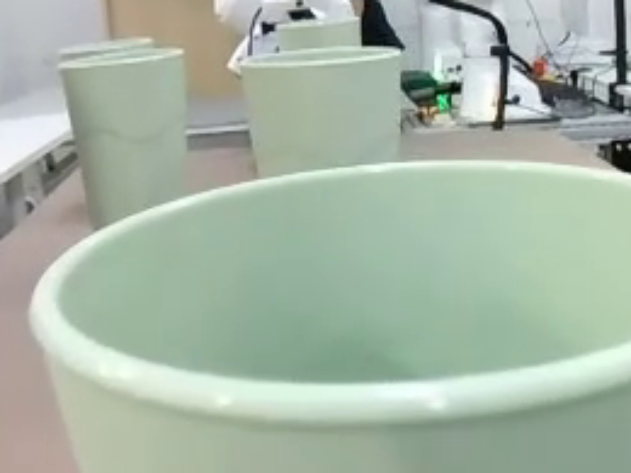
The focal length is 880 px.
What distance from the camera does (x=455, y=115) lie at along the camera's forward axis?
2230 millimetres

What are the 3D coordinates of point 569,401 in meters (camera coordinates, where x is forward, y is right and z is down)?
(0.062, 0.019, 0.012)

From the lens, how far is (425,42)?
9.857ft

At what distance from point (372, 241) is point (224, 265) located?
0.074ft

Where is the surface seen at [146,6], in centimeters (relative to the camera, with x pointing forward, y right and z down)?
(244.2, -48.6, -66.2)

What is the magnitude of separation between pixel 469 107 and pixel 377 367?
6.878ft

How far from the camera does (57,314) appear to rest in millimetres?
86

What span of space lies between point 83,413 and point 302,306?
2.33 inches

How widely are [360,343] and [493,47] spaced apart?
2.216 m

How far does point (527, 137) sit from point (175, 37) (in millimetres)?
1636

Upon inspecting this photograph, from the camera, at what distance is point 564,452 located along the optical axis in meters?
0.064

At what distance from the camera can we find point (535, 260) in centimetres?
12.2

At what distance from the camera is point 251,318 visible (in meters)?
0.128

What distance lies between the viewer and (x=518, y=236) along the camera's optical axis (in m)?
0.123

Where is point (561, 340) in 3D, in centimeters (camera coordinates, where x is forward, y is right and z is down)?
(12.1, 3.5, 1.5)

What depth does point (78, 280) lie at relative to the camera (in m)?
0.102

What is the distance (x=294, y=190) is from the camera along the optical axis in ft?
0.422

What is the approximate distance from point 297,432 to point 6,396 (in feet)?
1.393
